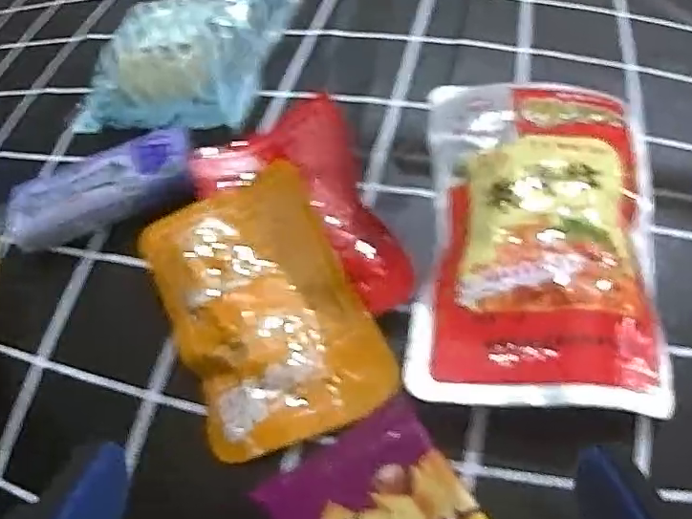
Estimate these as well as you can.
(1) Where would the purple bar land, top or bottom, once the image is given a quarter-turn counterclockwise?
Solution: bottom
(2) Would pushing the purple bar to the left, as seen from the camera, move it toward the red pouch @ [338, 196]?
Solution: no
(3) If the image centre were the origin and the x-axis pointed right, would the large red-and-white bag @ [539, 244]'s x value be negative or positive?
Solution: positive
